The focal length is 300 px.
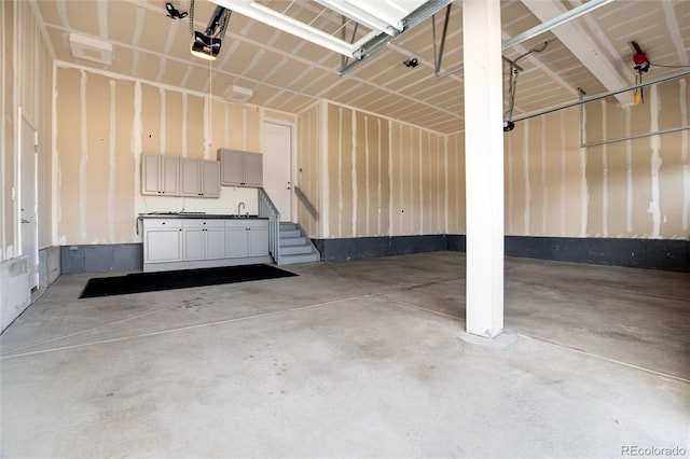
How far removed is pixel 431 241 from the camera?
9.27 m

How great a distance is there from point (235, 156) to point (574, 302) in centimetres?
645

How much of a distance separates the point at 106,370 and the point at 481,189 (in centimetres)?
292

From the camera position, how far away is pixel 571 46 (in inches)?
163

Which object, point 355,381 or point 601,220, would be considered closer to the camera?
point 355,381

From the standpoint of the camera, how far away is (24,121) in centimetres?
354

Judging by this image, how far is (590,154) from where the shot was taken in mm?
6695

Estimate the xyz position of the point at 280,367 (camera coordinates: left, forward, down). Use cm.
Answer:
(41, 192, 88)

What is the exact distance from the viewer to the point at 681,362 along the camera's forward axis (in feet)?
6.46

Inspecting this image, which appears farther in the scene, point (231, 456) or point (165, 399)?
point (165, 399)

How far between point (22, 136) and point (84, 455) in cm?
400

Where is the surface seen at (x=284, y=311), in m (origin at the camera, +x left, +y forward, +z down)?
(0.63, 3.12, 0.86)

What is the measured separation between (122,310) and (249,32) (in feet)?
13.1

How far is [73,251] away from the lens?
5250mm

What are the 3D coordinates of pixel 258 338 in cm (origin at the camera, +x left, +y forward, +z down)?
(69, 240, 87)

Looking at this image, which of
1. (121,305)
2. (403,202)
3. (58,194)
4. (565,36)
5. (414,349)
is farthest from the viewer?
(403,202)

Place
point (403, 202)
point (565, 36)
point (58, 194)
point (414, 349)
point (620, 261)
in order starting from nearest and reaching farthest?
point (414, 349), point (565, 36), point (58, 194), point (620, 261), point (403, 202)

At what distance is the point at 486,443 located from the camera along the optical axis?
1255mm

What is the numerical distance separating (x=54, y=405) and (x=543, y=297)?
4.47m

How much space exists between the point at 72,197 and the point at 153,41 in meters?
3.06

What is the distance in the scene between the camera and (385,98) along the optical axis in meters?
6.84

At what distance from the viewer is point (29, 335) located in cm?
242
